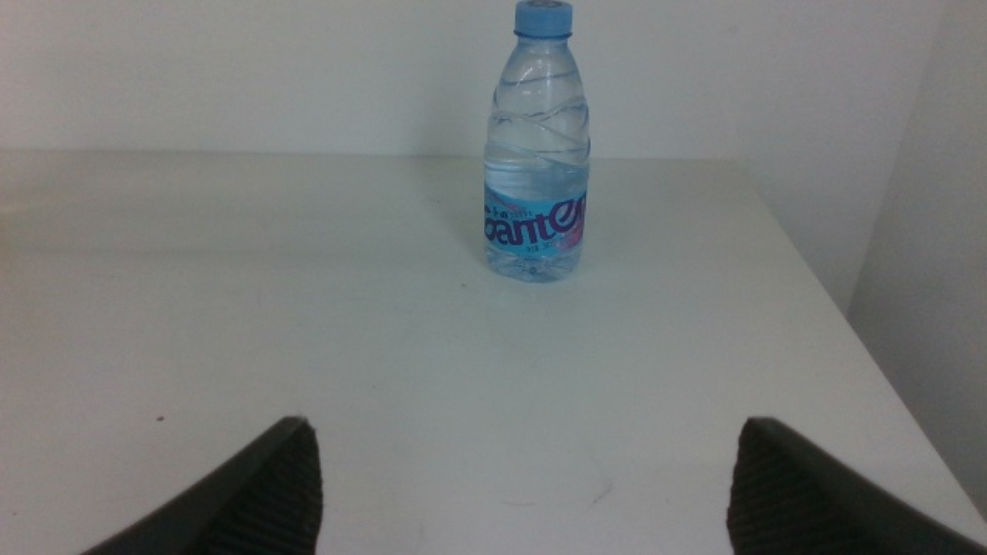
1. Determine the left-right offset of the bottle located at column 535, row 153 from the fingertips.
right: 0.017 m
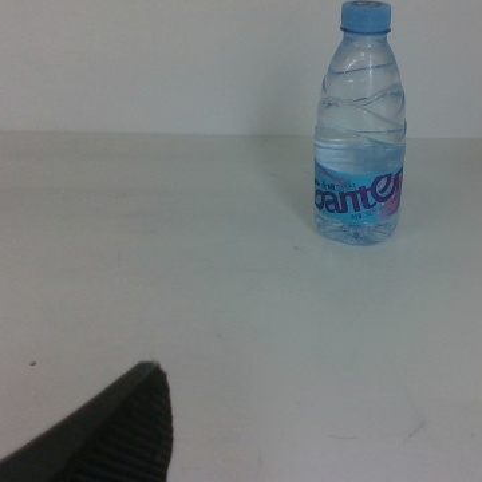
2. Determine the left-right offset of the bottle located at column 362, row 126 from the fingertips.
right: 0.019 m
